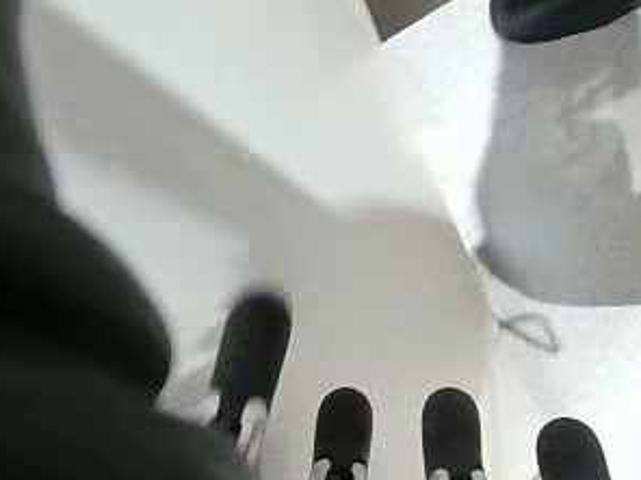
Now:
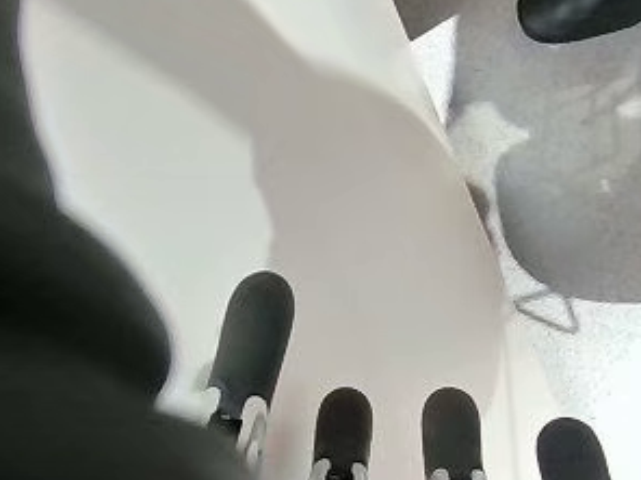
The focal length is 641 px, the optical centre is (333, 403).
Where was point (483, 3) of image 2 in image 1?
[455, 3]
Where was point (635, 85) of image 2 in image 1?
[609, 85]
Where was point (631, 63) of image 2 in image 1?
[604, 63]
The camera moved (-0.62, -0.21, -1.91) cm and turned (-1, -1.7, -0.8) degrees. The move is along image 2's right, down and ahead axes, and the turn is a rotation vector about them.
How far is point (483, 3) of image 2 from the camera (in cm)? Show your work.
In image 1: (455, 3)
Lens distortion: small
With the camera's turn undone = (455, 3) rotated by (1, 1.7, 0.8) degrees = (482, -13)
Parallax in y = -13 − 3 = -16 px
Pixels from centre = -13 − 403 = -416 px
Depth = (focal length × move down − pixels from centre × move ahead) ÷ parallax = (641 × (-0.21) − (-416) × (-1.91)) ÷ (-16) = (-134.61 − 794.56) ÷ (-16) = -929.17 ÷ (-16) = 58.1 cm
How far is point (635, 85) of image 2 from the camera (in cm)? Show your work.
In image 1: (609, 85)
Lens distortion: small
With the camera's turn undone = (609, 85) rotated by (1, 1.7, 0.8) degrees = (639, 71)
Parallax in y = 71 − 85 = -14 px
Pixels from centre = 71 − 403 = -332 px
Depth = (focal length × move down − pixels from centre × move ahead) ÷ parallax = (641 × (-0.21) − (-332) × (-1.91)) ÷ (-14) = (-134.61 − 634.12) ÷ (-14) = -768.73 ÷ (-14) = 54.9 cm
